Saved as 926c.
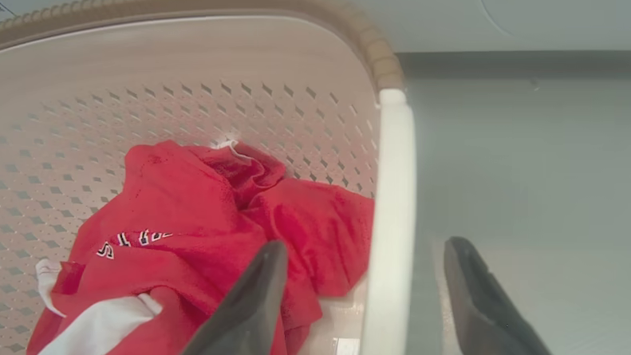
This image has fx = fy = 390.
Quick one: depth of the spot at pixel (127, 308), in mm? 171
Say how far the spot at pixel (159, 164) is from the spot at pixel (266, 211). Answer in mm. 68
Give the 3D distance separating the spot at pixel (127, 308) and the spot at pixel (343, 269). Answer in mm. 114
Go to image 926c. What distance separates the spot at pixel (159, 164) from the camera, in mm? 243
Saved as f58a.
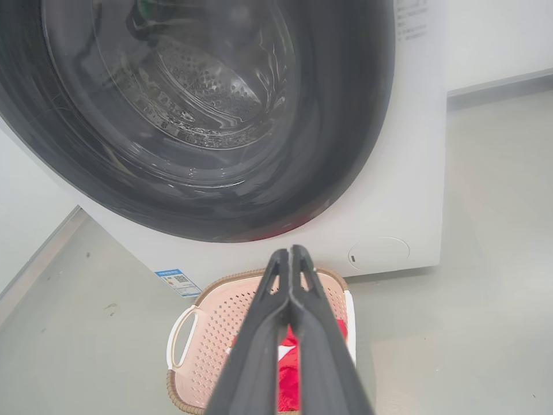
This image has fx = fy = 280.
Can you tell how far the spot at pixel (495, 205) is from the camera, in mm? 565
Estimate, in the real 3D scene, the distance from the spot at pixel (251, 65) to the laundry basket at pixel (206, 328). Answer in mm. 405
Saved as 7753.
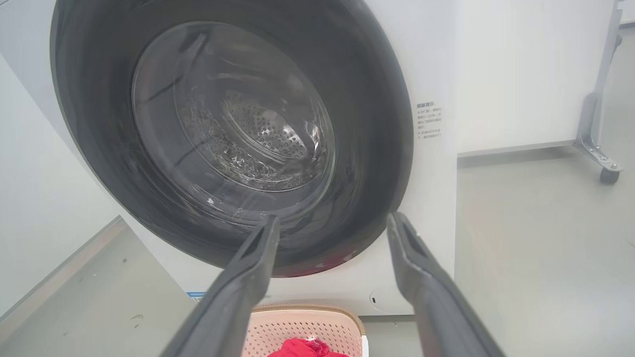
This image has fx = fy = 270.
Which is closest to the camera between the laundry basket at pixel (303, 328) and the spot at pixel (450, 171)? spot at pixel (450, 171)
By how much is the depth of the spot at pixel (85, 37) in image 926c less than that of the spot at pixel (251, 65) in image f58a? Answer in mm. 172
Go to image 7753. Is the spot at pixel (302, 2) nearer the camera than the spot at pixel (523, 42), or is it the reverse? spot at pixel (302, 2)
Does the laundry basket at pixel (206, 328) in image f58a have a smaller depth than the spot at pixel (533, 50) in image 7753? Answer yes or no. Yes.
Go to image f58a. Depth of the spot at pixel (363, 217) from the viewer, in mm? 433
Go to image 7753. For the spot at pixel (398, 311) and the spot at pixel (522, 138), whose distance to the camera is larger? spot at pixel (522, 138)
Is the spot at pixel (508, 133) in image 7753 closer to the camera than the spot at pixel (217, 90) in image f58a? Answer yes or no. No.
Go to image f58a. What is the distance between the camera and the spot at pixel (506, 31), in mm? 677
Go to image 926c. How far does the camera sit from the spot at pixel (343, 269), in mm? 232
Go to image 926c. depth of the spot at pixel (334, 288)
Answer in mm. 230
